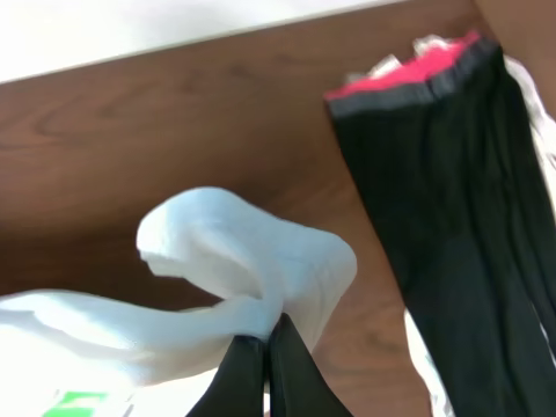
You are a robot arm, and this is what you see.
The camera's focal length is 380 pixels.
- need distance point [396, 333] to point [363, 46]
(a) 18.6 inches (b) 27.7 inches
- (a) 18.6 inches
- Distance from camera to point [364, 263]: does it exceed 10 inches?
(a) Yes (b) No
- (a) Yes
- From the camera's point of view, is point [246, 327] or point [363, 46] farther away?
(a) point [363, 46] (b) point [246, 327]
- (a) point [363, 46]
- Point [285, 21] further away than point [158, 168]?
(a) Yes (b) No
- (a) Yes
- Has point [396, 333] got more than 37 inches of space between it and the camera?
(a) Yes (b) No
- (b) No
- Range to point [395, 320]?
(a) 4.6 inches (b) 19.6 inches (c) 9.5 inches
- (b) 19.6 inches
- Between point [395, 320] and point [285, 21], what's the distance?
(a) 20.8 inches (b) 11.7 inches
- (a) 20.8 inches
